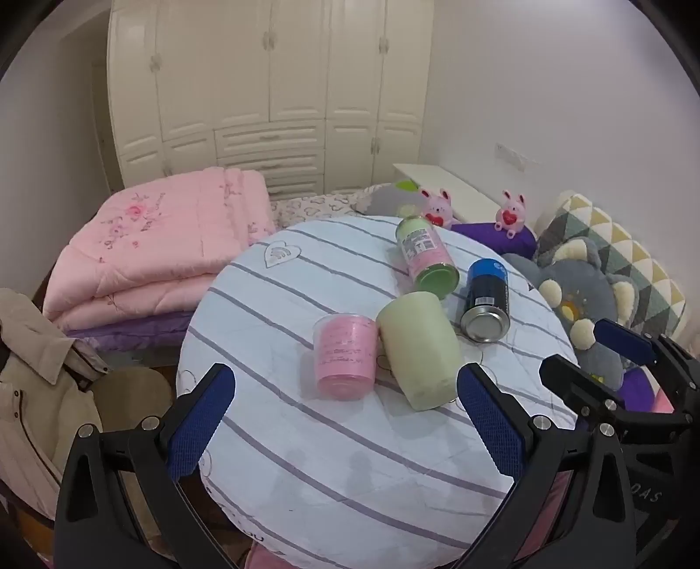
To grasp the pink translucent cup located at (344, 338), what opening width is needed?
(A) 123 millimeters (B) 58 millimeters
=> (B) 58 millimeters
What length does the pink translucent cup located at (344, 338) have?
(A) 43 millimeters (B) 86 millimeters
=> (B) 86 millimeters
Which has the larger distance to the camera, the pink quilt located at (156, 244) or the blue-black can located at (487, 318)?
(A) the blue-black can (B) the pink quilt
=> (B) the pink quilt
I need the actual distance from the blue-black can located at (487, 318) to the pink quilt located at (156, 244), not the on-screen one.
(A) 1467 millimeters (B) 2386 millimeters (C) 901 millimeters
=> (C) 901 millimeters
